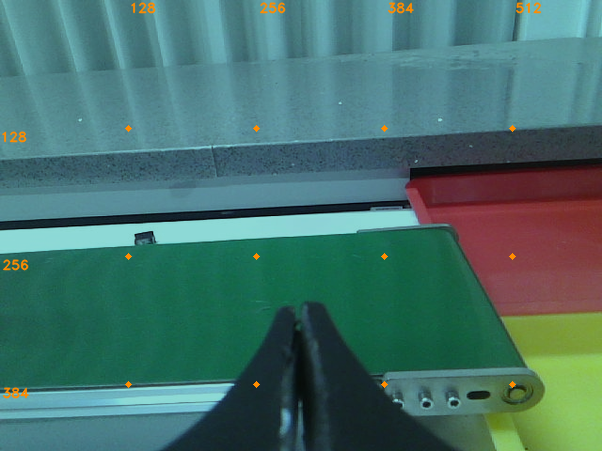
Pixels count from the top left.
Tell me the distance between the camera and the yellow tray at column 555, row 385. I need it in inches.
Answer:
12
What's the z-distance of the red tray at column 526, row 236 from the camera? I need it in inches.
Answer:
19
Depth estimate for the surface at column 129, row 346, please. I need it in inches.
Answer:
11
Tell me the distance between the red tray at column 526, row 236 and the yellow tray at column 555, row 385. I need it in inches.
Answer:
8
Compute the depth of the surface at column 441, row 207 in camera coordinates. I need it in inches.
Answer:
21
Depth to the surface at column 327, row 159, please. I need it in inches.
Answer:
20
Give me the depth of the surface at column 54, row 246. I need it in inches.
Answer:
21
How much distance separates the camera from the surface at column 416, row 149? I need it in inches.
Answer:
20
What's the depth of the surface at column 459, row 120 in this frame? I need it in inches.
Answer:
21
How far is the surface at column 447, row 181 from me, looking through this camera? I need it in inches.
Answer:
21
